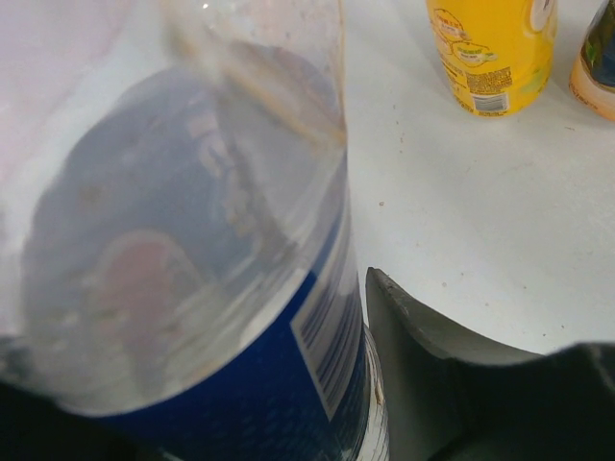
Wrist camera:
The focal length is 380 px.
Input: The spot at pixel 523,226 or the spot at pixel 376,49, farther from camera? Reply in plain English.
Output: My answer is the spot at pixel 376,49.
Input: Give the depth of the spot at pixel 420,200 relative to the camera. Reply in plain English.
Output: It's roughly 307 millimeters from the lens.
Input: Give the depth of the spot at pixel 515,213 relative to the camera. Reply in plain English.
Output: Roughly 272 millimeters from the viewpoint.
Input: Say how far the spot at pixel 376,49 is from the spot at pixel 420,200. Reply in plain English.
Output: Around 147 millimeters, point to point.
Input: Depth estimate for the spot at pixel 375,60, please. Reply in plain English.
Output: Somewhere near 339 millimeters.
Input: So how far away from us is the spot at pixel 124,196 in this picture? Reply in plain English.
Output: Roughly 364 millimeters.
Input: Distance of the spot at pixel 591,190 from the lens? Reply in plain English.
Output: 251 millimeters or so.
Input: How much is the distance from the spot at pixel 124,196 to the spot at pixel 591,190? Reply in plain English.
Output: approx 388 millimeters
